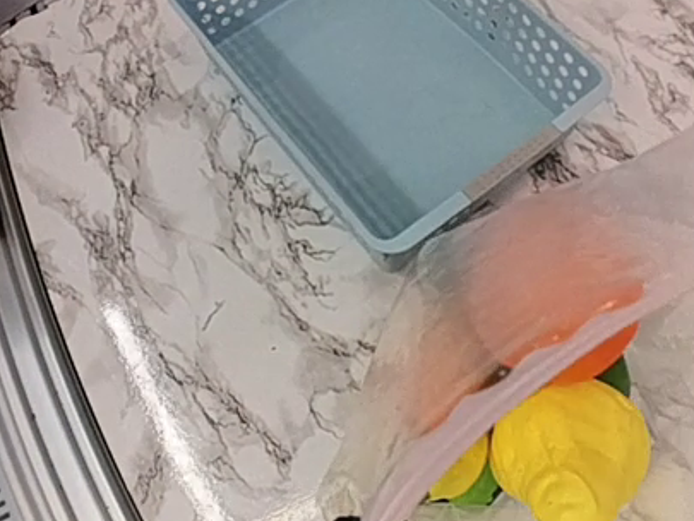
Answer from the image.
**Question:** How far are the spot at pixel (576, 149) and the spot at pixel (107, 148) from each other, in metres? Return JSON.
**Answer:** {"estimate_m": 0.399}

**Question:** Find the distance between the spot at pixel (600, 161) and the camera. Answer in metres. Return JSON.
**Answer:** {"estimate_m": 0.441}

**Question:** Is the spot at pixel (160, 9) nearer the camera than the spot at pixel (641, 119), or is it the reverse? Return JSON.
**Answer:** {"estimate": "spot at pixel (641, 119)"}

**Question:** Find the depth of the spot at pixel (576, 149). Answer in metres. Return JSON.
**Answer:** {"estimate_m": 0.446}

